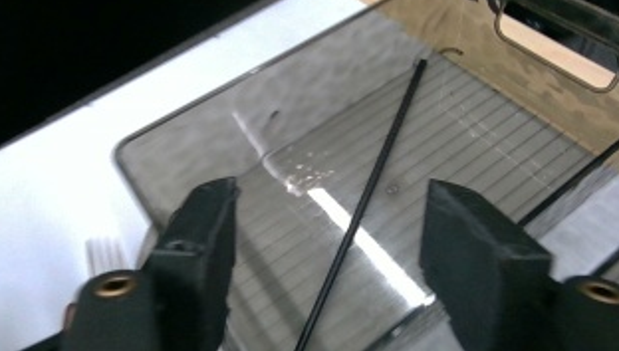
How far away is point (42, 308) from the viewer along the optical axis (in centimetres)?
25.5

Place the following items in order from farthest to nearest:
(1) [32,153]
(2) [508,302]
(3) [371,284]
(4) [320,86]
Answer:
(1) [32,153] > (4) [320,86] > (3) [371,284] > (2) [508,302]

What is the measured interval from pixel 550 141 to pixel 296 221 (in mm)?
171

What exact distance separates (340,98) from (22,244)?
24.0cm

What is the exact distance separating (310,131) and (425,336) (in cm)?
15.3

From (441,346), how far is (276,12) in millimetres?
308

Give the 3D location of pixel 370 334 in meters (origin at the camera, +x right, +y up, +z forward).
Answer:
(0.031, -0.083, 0.227)

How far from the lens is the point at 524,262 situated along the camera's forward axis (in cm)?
7.1

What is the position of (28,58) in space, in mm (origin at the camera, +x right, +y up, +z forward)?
(-306, 128, 452)

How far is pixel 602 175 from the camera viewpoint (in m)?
0.224

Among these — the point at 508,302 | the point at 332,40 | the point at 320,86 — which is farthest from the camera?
the point at 320,86

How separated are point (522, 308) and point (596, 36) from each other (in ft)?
0.789

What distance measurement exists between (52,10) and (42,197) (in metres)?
0.255

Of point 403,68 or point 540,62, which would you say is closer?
point 540,62

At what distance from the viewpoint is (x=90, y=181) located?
0.305 metres

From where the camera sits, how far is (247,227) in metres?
0.272

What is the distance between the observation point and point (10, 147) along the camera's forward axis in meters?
0.332

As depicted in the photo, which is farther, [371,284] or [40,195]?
[40,195]

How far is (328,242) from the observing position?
260 mm

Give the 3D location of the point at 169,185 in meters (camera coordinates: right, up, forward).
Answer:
(-0.086, -0.006, 0.261)

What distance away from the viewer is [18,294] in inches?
10.27

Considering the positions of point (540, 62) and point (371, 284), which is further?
point (540, 62)

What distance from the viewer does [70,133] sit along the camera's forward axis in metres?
0.335
